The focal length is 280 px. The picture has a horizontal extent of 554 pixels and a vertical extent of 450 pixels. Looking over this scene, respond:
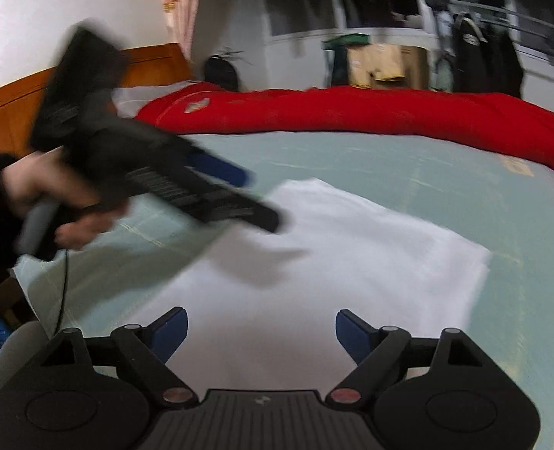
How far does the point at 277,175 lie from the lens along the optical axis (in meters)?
0.481

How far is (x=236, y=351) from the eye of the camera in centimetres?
17.7

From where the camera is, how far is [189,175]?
0.168m

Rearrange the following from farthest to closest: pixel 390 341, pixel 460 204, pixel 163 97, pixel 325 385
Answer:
pixel 163 97 > pixel 460 204 > pixel 325 385 > pixel 390 341

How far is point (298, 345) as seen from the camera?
0.574ft

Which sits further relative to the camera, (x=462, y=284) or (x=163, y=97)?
(x=163, y=97)

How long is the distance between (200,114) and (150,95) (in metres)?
0.608

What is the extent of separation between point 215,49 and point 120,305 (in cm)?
229.5

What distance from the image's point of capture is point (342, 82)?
5.560ft

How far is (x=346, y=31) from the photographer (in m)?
1.988

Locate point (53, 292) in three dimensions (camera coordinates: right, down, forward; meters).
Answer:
(-0.285, 0.081, 0.273)

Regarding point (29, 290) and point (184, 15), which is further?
point (184, 15)

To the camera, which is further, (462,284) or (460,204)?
(460,204)

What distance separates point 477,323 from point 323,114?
0.702 m

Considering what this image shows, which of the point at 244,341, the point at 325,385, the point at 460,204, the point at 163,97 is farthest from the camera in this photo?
the point at 163,97

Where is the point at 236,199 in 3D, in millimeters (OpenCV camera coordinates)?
(-25, -16, 177)

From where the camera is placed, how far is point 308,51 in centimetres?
222.8

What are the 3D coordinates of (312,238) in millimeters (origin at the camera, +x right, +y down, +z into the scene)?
(34, 13, 275)

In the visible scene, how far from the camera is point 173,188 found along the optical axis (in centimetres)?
16.6

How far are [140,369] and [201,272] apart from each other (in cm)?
19.6

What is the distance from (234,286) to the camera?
0.232 meters

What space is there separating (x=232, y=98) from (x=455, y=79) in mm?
1186

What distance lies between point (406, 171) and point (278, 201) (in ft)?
0.823
